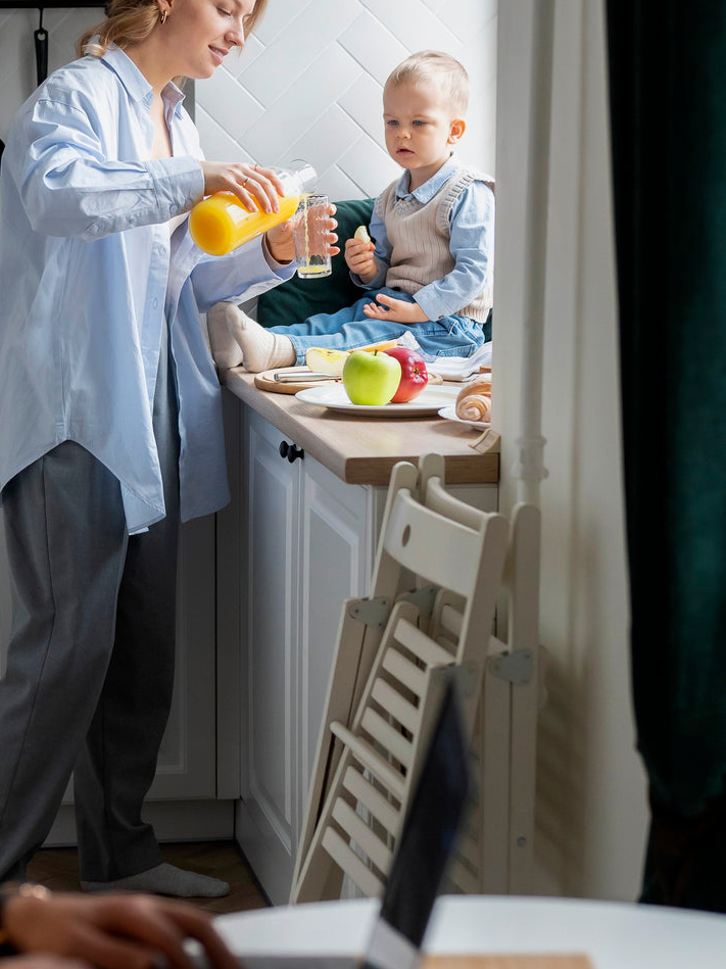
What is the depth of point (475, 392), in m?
2.14
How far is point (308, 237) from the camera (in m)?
2.49
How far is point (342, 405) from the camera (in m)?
2.29
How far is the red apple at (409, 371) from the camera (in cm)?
232.6
